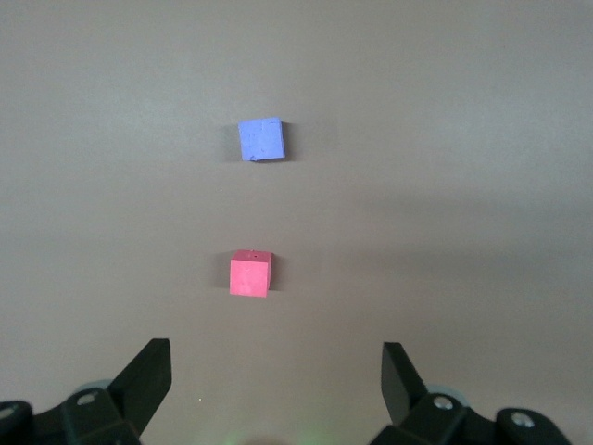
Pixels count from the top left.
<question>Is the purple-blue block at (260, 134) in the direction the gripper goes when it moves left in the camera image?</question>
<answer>yes</answer>
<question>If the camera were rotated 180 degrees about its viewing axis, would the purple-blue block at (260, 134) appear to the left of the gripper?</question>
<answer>no</answer>
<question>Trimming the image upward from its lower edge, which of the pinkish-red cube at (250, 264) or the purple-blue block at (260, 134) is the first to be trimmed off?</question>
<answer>the pinkish-red cube</answer>
